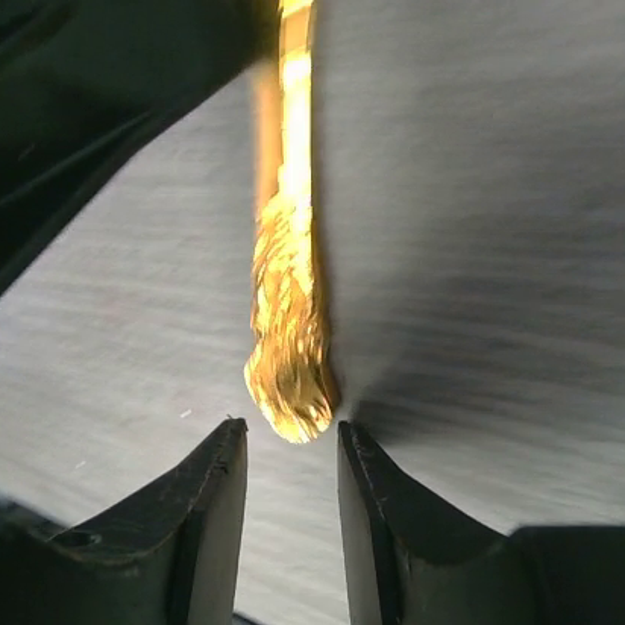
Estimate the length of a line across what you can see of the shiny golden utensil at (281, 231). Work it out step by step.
Actual span ≈ 8.8 cm
Endpoints: (270, 53), (294, 442)
Apparent span = √((294 - 270)² + (442 - 53)²) = 390 px
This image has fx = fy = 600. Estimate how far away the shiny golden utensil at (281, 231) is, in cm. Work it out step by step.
Depth = focal length × actual span / apparent span = 600 × 8.8 / 390 = 13.5 cm
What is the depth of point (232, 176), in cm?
12.9
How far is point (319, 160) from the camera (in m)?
0.115
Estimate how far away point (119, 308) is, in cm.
17.9
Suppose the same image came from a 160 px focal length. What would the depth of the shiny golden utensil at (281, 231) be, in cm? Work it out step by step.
Depth = focal length × actual span / apparent span = 160 × 8.8 / 390 = 3.6 cm
